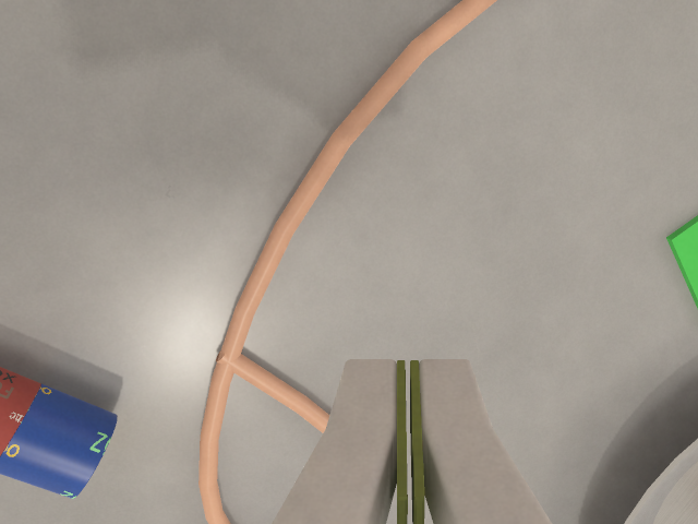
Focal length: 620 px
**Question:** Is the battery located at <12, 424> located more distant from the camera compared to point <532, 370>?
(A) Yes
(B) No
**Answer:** (B) No

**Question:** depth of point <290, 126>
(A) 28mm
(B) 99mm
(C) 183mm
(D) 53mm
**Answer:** (C) 183mm

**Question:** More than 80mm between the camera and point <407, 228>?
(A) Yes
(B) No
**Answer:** (A) Yes

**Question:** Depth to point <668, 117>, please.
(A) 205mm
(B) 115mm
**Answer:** (A) 205mm

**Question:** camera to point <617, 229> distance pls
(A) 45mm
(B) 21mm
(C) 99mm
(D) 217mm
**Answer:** (D) 217mm

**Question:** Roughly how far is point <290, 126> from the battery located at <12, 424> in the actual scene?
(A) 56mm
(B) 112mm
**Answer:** (B) 112mm

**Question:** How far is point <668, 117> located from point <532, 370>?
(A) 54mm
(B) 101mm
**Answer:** (B) 101mm

